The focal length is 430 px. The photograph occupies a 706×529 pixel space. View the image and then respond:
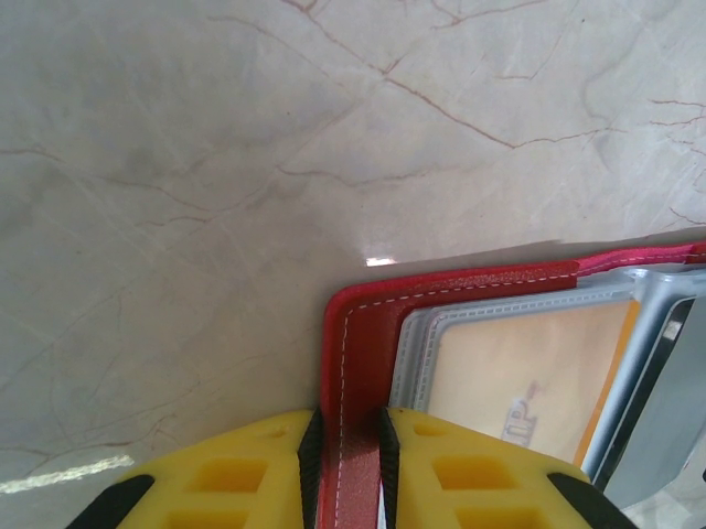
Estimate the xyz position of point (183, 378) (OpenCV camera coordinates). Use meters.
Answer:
(-0.028, 0.020, 0.075)

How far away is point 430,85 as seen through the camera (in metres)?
0.07

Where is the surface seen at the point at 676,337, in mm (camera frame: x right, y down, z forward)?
(90, 20, 117)

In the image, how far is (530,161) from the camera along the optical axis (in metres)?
0.08

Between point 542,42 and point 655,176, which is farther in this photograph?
point 655,176

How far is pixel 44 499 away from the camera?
0.07m

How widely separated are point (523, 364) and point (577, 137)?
0.161 ft

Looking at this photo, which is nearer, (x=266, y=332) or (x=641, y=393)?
(x=266, y=332)

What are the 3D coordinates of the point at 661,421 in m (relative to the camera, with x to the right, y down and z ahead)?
(0.099, 0.049, 0.135)

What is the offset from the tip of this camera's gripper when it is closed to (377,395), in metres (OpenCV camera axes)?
(0.005, -0.009, -0.005)

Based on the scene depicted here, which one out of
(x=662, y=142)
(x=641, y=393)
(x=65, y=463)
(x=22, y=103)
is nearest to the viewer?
(x=22, y=103)

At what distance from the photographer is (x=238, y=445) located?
0.07 meters

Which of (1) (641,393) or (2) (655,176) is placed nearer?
(2) (655,176)

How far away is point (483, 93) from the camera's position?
74mm

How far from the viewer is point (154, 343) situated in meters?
0.07

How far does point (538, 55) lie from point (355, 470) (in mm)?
90

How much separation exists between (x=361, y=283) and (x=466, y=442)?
0.03 metres

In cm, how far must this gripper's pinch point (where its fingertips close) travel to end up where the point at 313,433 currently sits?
1.4

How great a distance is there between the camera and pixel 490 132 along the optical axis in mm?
78

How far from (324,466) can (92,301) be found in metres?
0.06

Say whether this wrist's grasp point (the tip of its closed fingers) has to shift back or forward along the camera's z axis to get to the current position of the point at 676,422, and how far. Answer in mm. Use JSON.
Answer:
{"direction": "forward", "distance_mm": 48}

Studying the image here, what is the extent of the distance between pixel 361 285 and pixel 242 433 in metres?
0.03

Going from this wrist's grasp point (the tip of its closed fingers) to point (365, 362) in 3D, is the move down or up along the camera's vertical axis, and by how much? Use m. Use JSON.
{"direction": "up", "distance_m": 0.017}

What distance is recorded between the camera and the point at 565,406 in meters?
0.11

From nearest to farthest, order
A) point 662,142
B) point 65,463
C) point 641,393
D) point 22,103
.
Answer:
point 22,103, point 65,463, point 662,142, point 641,393

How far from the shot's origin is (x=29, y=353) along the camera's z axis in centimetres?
6.3
